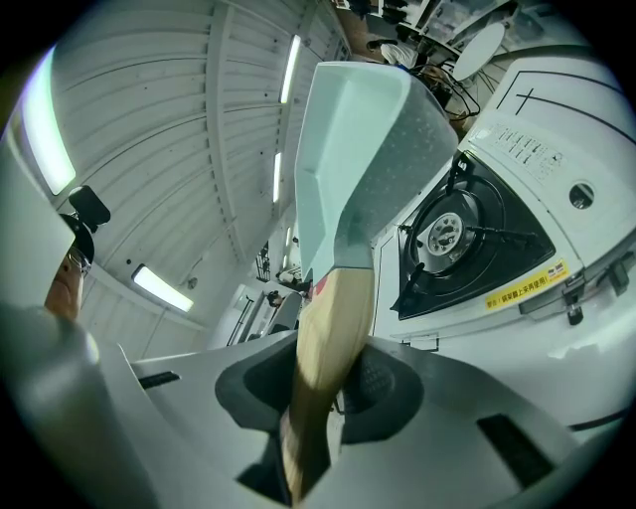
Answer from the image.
quick check: point [195, 193] or point [227, 301] closer to cam? -> Point [195, 193]
Give me the range from the camera to point [263, 128]. -> Approx. 257 cm
Which is the more distant of point [231, 265] and point [227, 246]? -> Point [231, 265]
how far away is point [195, 300] from the camera in this shot -> Approx. 255 cm
